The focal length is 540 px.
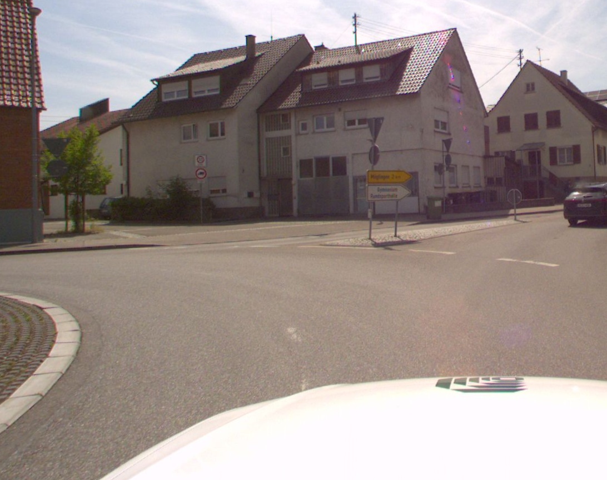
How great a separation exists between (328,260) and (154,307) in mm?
4757

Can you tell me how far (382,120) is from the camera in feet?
93.5

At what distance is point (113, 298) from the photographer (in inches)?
348

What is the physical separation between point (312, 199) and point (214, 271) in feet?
68.5

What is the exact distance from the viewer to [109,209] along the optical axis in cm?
3926

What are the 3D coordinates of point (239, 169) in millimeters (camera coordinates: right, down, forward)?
(-3234, -3912, 32352)

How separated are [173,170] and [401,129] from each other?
47.5 ft

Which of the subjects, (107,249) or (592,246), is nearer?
(592,246)

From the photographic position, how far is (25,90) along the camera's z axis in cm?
2280

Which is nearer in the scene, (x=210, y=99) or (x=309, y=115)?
(x=309, y=115)

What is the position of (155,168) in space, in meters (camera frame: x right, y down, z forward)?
(-8.28, -4.39, 36.40)

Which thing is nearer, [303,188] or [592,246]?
[592,246]

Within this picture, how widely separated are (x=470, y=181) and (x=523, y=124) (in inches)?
339

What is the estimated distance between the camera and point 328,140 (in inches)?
1214

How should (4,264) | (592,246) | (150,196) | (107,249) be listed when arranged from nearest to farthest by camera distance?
(592,246) < (4,264) < (107,249) < (150,196)

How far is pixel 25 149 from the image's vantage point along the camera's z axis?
22.4 metres

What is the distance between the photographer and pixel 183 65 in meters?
41.2

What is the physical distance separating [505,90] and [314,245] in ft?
91.0

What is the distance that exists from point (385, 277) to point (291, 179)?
78.6ft

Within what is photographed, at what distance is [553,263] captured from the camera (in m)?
9.64

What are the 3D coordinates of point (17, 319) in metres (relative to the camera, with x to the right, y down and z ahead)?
(-2.98, 0.81, 7.44)

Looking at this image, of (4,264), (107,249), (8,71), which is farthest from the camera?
(8,71)

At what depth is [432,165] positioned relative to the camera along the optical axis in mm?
28128
